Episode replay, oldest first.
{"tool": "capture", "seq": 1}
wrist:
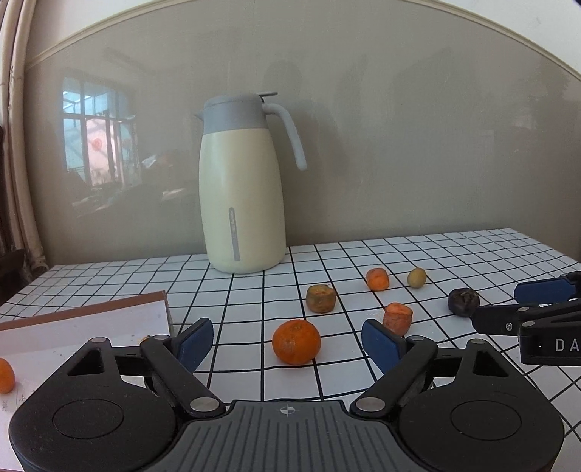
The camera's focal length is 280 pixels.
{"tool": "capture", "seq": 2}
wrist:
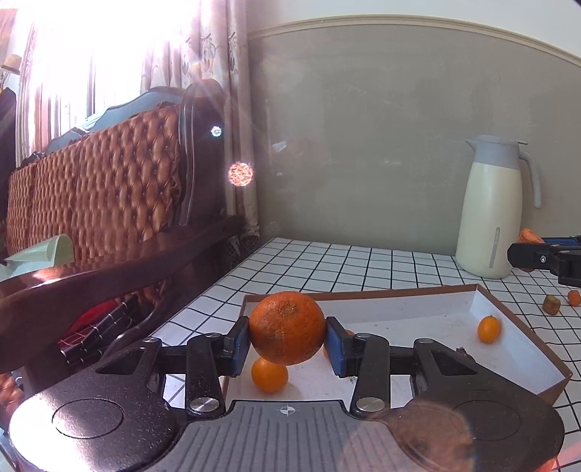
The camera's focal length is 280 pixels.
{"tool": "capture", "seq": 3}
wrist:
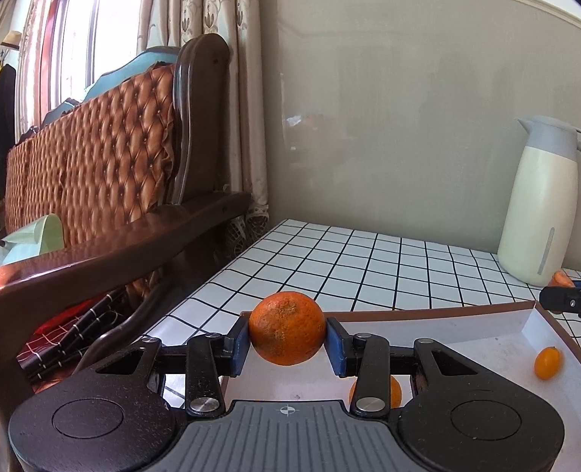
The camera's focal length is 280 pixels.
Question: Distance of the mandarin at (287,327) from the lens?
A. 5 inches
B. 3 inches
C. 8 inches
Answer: A

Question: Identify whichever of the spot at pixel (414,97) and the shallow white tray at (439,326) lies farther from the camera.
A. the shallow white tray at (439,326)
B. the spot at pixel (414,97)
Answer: B

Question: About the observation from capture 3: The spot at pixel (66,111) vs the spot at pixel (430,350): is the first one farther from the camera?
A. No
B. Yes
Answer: B

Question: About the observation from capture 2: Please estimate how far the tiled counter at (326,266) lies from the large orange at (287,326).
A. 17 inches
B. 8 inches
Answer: A

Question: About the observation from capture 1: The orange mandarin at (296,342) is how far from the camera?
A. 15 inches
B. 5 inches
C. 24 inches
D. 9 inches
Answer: D

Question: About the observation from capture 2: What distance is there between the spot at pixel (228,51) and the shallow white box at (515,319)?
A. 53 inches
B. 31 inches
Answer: B

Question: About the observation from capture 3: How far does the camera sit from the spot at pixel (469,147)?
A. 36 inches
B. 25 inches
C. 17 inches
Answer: C

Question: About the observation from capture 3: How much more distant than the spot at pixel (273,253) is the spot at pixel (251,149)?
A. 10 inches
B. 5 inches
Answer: B

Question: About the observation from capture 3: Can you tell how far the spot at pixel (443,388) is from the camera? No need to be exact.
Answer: 2 inches

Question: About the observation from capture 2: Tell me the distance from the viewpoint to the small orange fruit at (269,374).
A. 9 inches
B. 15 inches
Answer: A

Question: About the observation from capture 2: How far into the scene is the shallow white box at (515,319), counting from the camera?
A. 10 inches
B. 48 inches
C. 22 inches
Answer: A

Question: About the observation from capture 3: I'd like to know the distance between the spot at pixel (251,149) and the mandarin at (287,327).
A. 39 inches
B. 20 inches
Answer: B

